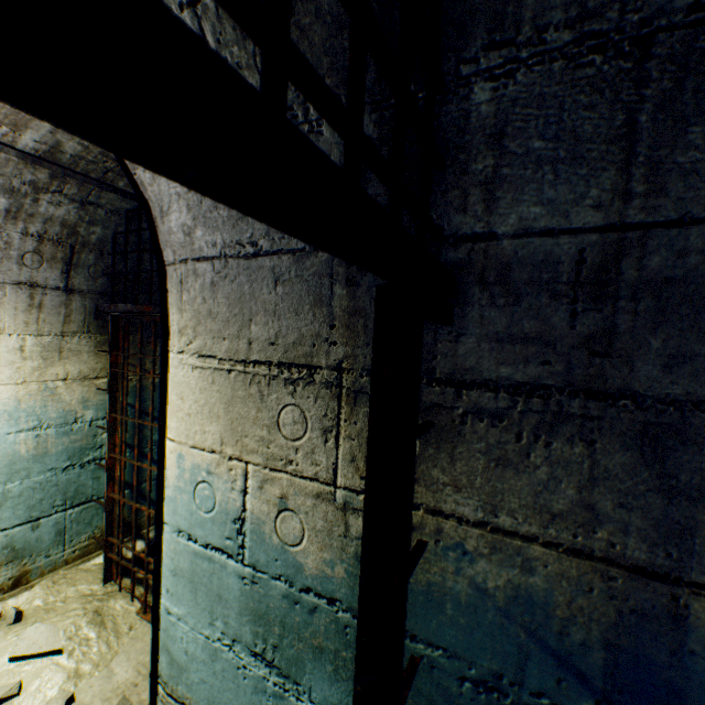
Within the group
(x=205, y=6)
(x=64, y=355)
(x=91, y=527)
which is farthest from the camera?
(x=91, y=527)

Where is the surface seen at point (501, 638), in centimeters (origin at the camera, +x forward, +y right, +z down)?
(81, 34, 66)

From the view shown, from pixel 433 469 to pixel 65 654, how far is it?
8.75ft

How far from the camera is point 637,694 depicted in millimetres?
696

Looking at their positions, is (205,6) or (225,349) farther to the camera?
(225,349)

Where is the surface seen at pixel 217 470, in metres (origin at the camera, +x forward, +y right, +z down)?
(1.22, -0.47, 0.41)

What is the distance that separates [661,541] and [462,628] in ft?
1.57

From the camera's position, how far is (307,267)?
103cm

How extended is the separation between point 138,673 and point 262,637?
1.65 m

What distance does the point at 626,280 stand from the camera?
69 centimetres

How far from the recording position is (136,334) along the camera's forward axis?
120 inches

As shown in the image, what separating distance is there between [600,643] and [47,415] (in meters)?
3.25

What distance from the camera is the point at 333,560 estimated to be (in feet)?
3.32

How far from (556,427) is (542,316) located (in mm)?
241

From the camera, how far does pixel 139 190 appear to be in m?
1.30

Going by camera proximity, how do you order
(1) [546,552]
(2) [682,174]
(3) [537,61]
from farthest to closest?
1. (1) [546,552]
2. (3) [537,61]
3. (2) [682,174]

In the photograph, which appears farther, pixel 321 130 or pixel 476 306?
pixel 321 130

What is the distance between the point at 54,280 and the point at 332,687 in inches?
115

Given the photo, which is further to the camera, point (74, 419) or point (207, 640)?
point (74, 419)

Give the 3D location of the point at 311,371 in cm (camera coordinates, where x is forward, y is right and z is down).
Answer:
(104, -12, 6)

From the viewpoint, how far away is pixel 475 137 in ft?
2.53

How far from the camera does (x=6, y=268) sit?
2.26m

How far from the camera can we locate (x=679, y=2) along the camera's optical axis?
577mm
